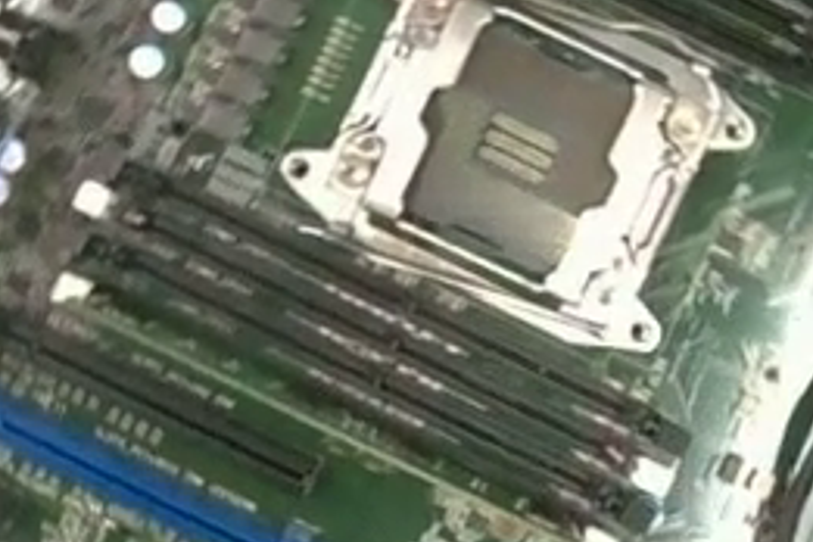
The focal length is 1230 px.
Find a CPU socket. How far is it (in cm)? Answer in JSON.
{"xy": [518, 147], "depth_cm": 30.5}
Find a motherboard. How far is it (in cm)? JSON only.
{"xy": [428, 175], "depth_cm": 30.5}
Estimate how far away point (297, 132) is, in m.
0.307
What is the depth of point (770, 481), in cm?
30.2
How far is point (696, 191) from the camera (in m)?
0.306
